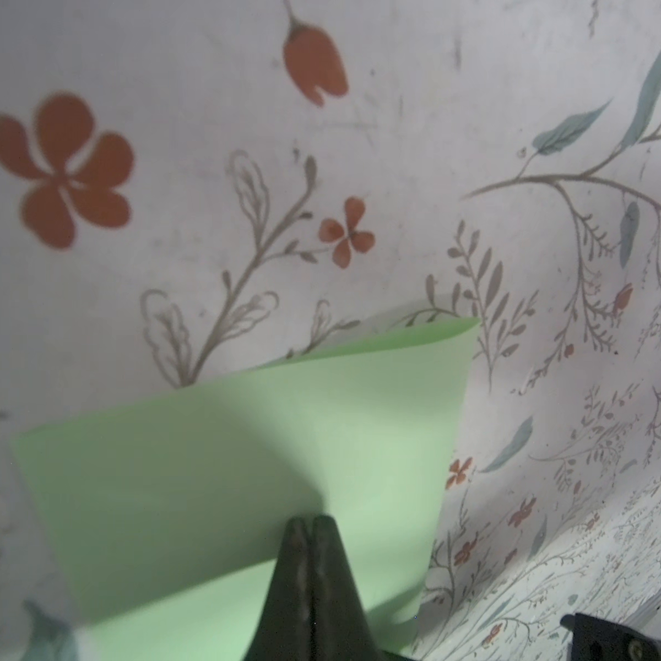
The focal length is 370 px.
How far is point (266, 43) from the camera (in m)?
0.054
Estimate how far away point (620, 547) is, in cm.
29.4
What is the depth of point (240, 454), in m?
0.078
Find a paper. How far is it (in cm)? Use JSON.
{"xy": [247, 457], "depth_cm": 7.9}
